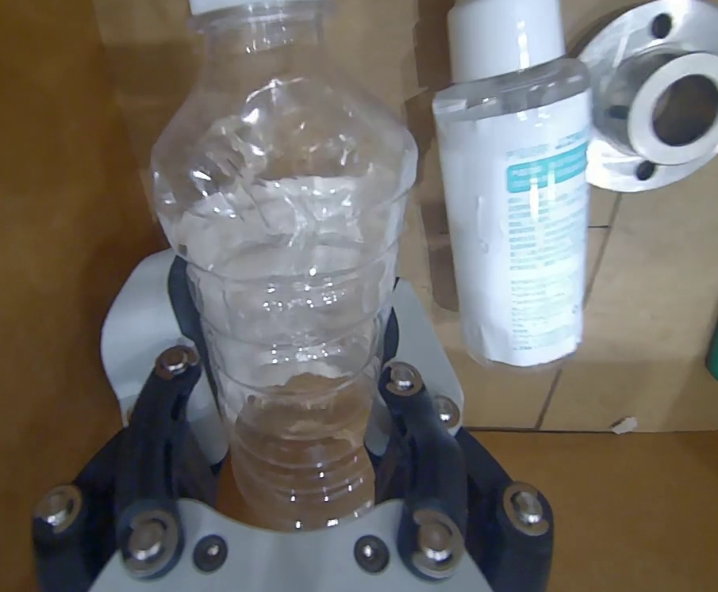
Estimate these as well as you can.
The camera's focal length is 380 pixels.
What's the depth of the spot at pixel [693, 315] in this frame? Round it. Spell it out.
seventeen centimetres
Say whether the spot at pixel [696, 145] is located less than 9 centimetres from the camera that shot this.
nope
How far from the camera would you say the spot at pixel [318, 475] is? Round it. Spell it out.
twelve centimetres
Checking: how far is the spot at pixel [653, 316] from my camera right now? Round it. Spell it out.
eighteen centimetres
